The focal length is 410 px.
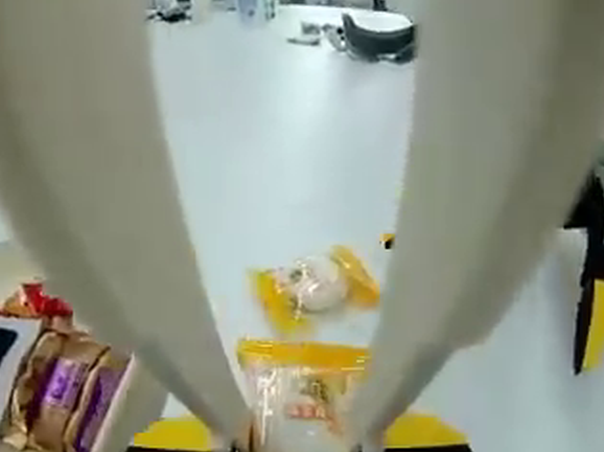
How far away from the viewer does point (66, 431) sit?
0.142m

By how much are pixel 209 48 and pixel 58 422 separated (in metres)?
0.830

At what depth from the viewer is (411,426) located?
0.092m

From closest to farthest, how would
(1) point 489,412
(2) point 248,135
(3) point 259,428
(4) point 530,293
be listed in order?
(3) point 259,428 < (1) point 489,412 < (4) point 530,293 < (2) point 248,135

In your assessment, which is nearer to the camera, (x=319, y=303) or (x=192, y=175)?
(x=319, y=303)

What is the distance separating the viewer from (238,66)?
695 mm

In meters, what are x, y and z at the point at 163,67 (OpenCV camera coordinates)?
(-0.259, -0.299, 0.691)

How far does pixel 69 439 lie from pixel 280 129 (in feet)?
1.262

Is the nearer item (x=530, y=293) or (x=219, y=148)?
(x=530, y=293)

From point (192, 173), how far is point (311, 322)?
20.5 cm

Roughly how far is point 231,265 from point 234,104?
0.318 meters

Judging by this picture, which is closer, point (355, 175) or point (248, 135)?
point (355, 175)

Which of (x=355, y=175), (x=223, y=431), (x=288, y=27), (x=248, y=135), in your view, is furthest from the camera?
(x=288, y=27)

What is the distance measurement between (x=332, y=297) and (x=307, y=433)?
131 millimetres

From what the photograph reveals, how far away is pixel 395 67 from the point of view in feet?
2.407

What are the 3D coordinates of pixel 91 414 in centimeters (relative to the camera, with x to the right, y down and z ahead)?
(-9.6, 8.6, 15.2)

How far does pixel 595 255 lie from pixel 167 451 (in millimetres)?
229

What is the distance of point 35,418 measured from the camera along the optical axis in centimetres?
14.5

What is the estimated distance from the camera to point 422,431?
89 millimetres

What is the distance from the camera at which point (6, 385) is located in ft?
0.497

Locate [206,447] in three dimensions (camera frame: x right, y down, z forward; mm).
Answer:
(-23, 53, 84)

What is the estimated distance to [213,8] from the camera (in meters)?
1.182

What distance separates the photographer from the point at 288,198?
0.341 meters
